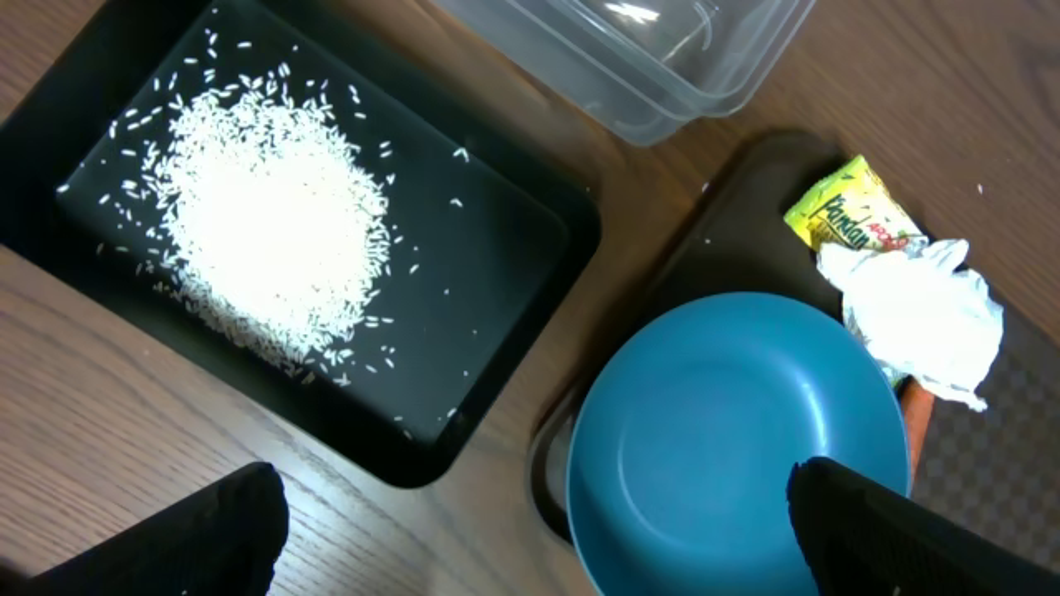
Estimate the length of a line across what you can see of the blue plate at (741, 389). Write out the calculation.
Actual size ~ 19.2 cm
Edges: (573, 444), (905, 444)
Apparent size = 905 - 573 = 332 px
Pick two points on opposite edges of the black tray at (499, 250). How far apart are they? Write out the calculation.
Actual size ~ 28.4 cm
Edges: (64, 55), (519, 358)
Apparent size = sqrt((519 - 64)**2 + (358 - 55)**2) = 547 px
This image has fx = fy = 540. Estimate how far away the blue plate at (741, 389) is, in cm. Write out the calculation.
Distance = focal length * actual size / apparent size = 540 * 19.2 / 332 = 31.2 cm
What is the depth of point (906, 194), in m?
0.370
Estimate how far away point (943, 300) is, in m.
0.328
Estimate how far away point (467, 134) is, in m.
0.321
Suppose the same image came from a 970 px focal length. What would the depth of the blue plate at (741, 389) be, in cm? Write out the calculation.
Distance = focal length * actual size / apparent size = 970 * 19.2 / 332 = 56.1 cm
